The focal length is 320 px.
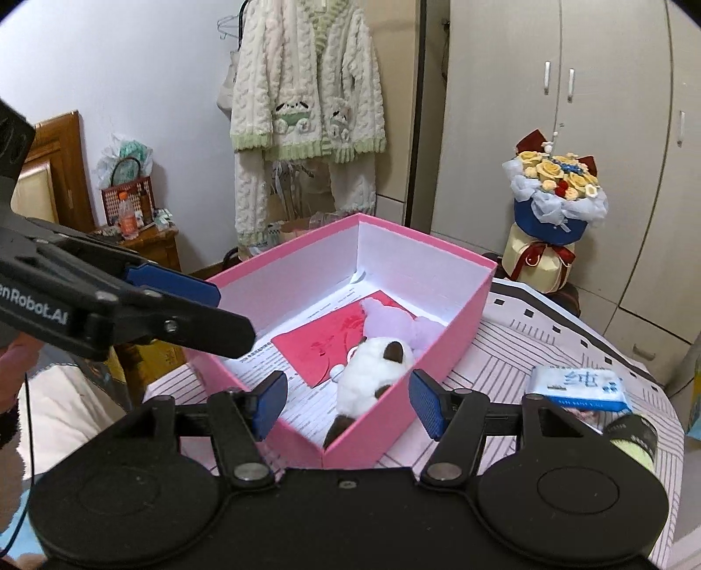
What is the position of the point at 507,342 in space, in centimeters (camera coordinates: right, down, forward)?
(21.7, 5.2, 40.5)

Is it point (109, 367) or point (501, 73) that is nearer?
point (501, 73)

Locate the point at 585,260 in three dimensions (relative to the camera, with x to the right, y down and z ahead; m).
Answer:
(0.725, -0.133, 0.792)

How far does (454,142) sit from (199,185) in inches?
45.70

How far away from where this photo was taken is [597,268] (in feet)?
2.546

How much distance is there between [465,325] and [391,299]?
160 millimetres

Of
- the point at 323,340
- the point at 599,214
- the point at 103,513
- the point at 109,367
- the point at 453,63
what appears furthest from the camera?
the point at 109,367

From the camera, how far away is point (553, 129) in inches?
27.25

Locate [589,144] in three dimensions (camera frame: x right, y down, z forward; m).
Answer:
(0.675, -0.442, 0.640)

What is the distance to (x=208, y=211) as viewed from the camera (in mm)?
1493

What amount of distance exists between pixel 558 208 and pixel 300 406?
25.18 inches

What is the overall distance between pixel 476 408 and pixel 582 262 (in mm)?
1000

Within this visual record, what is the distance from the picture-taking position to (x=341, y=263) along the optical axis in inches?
18.03

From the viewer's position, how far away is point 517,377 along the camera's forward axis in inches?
13.98

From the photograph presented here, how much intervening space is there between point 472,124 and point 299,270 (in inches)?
31.84

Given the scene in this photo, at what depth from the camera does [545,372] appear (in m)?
0.321

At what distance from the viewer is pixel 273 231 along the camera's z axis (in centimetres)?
136.7

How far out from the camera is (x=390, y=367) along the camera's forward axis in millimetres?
271

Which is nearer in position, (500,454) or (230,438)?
(230,438)

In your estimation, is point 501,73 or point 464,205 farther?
point 464,205

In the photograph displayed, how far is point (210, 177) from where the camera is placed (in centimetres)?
141.3

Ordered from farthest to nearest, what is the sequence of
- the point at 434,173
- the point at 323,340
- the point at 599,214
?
the point at 434,173 > the point at 599,214 > the point at 323,340

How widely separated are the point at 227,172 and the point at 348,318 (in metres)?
1.374
